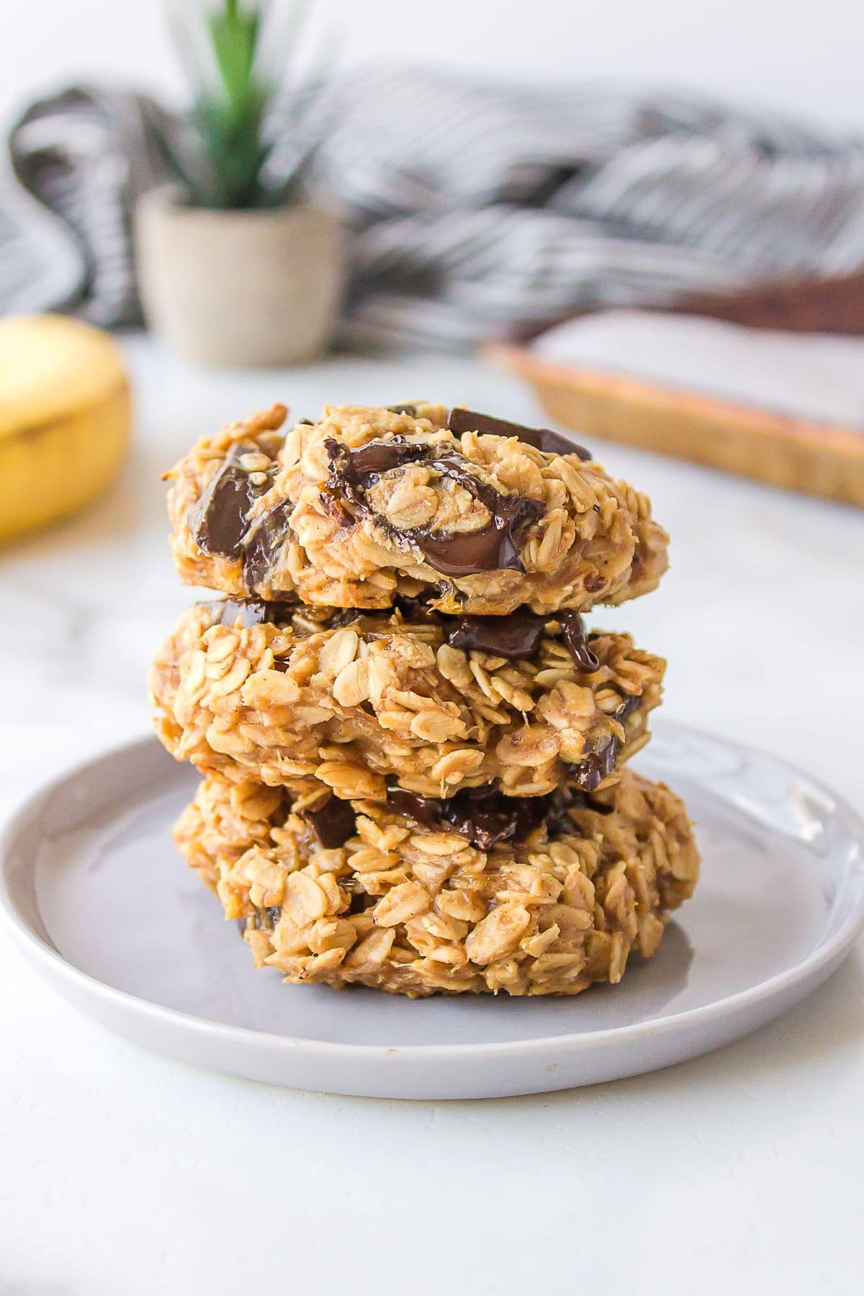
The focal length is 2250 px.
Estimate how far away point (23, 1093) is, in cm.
33.0
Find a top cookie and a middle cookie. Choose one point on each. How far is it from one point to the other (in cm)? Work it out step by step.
Top cookie: at (410, 516), depth ≈ 31.7 cm
Middle cookie: at (399, 698), depth ≈ 32.3 cm
Offset in the image plane ≈ 2.6 cm
Depth offset = 32.3 − 31.7 = 0.6 cm
Straight-line distance = √(offset in the image plane² + depth offset²) = √(2.6² + 0.6²) = 2.7 cm
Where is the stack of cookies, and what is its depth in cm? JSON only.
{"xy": [421, 704], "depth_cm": 32.4}
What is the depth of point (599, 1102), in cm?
32.2
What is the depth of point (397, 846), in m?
0.34
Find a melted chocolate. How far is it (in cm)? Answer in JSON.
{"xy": [428, 541], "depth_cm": 31.7}
